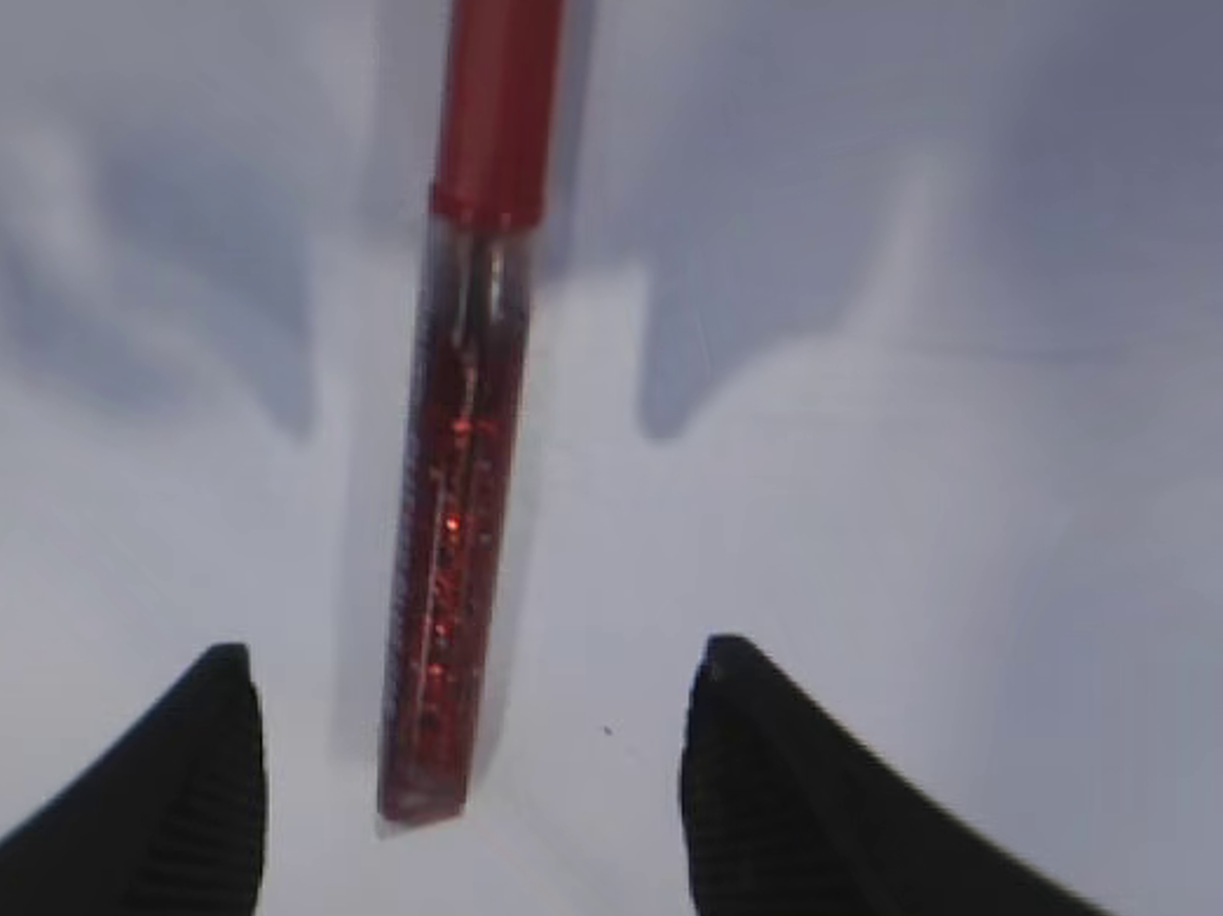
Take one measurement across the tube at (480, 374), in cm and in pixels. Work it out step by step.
Physical span ~ 1.4 cm
Endpoints: (413, 367), (523, 379)
Span in pixels = sqrt((523 - 413)**2 + (379 - 367)**2) = 111 px
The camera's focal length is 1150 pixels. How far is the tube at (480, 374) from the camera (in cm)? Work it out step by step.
Depth = focal length * physical span / span in pixels = 1150 * 1.4 / 111 = 14.5 cm
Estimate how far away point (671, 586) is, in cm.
16.9
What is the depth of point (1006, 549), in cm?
16.3
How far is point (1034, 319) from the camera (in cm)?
14.8
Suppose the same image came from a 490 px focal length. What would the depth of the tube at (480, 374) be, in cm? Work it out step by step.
Depth = focal length * physical span / span in pixels = 490 * 1.4 / 111 = 6.2 cm
